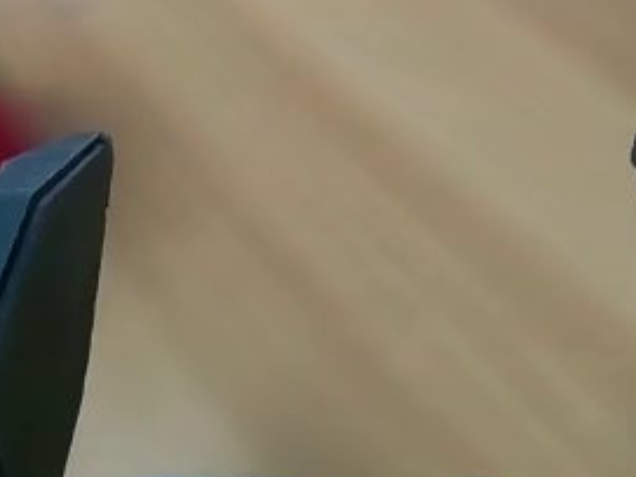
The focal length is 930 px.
What's the camera depth reading for pixel (282, 31)?
(a) 26.1 centimetres
(b) 49.4 centimetres
(c) 7.3 centimetres
(d) 13.8 centimetres
a
Which is closest to the camera between pixel (266, 363) and pixel (353, 88)?
(a) pixel (266, 363)
(b) pixel (353, 88)
a
How far away does pixel (374, 215) sit from the point where this was shot?
(a) 4.1 centimetres
(b) 12.8 centimetres
(c) 22.7 centimetres
(d) 7.2 centimetres
c
Looking at this photo, what's the depth of pixel (34, 102)?
(a) 24.6 centimetres
(b) 36.5 centimetres
a
Find the distance between pixel (34, 102) and pixel (266, 363).
(a) 20.4 centimetres
(b) 10.0 centimetres
b
Give me the range from the camera to pixel (400, 224).
(a) 22.6 centimetres
(b) 48.0 centimetres
a
Find the distance between pixel (266, 99) and the camera.
(a) 15.0 centimetres
(b) 24.7 centimetres
(c) 9.1 centimetres
(d) 5.5 centimetres
b
